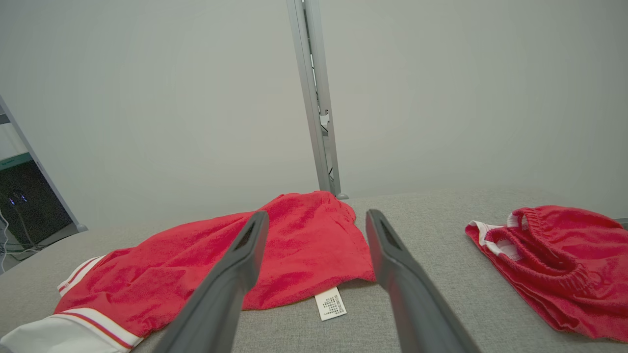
Give your best guess for how wide the label at (330, 303) is. In mm, please. No need to be exact.
=> 25
What's the distance to the label at (330, 303) from the camera position, in mm? No need to be exact.
=> 235
